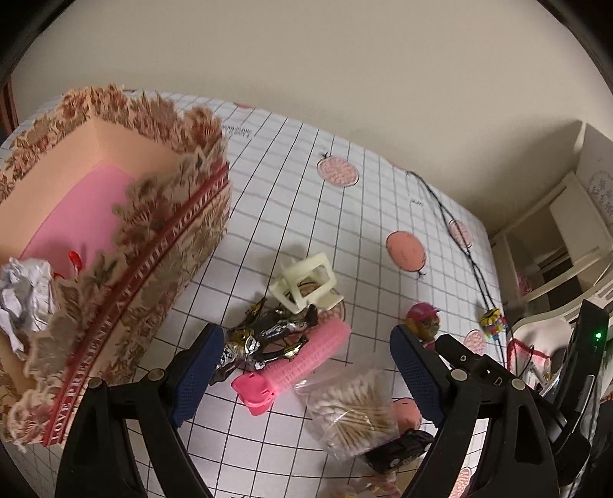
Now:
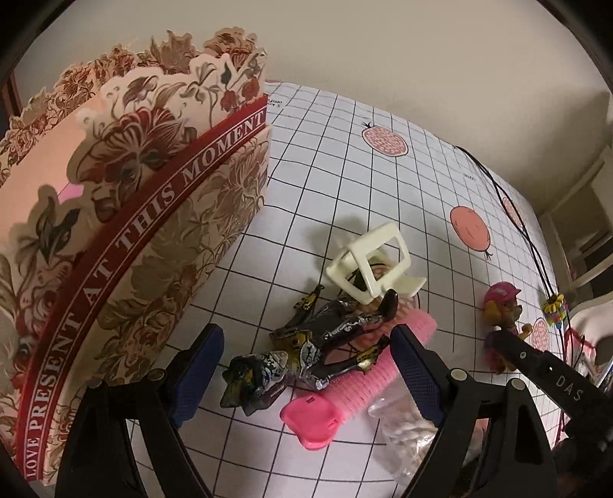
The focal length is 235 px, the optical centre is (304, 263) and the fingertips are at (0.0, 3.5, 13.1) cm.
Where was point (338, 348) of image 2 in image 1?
[273, 342]
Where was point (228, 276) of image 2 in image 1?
[199, 289]
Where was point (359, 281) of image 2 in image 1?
[291, 297]
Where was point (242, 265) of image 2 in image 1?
[209, 280]
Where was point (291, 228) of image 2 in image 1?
[246, 252]
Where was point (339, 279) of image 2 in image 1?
[278, 294]
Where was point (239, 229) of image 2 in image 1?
[208, 253]
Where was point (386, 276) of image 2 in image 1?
[312, 293]
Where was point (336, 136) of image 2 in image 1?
[293, 169]
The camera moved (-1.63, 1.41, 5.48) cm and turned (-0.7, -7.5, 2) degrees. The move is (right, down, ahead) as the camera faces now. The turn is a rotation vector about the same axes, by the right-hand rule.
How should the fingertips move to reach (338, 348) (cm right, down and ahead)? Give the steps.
Match in image 1: (273, 342)
Lens distortion: too large to triangulate
Estimated depth ≈ 11.3 cm
Right of the camera ≈ 1.7 cm
Down from the camera ≈ 4.3 cm
Offset = (right, down, depth) − fingertips = (1.7, 4.3, 11.3) − (0.0, 3.5, 13.1) = (1.7, 0.8, -1.8) cm
Between the fingers? yes
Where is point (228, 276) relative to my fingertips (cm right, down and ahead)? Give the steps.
Match in image 1: (199, 289)
Lens distortion: too large to triangulate
Estimated depth ≈ 13.9 cm
Right of the camera ≈ -4.7 cm
Down from the camera ≈ 0.8 cm
Offset = (right, down, depth) − fingertips = (-4.7, 0.8, 13.9) − (0.0, 3.5, 13.1) = (-4.7, -2.7, 0.8) cm
Between the fingers? no
